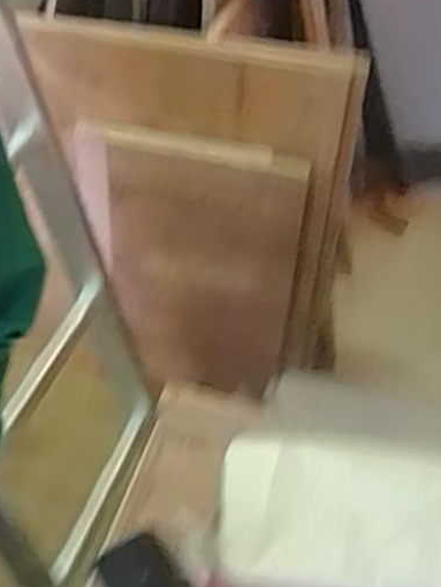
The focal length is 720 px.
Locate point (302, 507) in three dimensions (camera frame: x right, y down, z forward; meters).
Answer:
(0.067, 0.179, 0.643)

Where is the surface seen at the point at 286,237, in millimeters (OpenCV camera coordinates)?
(94, -82, 1057)

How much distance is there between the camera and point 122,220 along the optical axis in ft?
3.788

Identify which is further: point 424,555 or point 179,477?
point 179,477

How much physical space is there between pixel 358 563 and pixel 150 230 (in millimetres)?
660

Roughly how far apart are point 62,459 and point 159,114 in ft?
2.334

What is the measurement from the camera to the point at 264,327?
44.62 inches

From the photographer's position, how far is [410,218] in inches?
68.40

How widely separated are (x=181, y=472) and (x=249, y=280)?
40.6cm

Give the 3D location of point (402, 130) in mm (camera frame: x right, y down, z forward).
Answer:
(405, -367, 1633)

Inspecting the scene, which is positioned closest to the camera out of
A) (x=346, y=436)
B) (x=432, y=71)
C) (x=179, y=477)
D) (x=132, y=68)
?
(x=346, y=436)

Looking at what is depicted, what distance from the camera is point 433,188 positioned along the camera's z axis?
5.517 ft

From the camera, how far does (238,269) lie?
3.667ft

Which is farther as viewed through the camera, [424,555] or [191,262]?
[191,262]

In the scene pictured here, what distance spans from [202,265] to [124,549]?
0.523 meters

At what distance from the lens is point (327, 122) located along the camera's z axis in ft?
3.111

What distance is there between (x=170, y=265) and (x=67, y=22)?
40.9 centimetres

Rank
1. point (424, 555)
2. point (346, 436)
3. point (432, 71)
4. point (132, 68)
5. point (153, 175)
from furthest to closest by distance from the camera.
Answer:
point (432, 71) > point (153, 175) > point (132, 68) > point (346, 436) > point (424, 555)

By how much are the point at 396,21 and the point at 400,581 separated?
3.819ft

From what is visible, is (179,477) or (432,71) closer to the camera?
(179,477)

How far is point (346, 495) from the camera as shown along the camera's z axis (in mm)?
645

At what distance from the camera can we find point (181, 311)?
1187 mm

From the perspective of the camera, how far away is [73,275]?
3.304ft
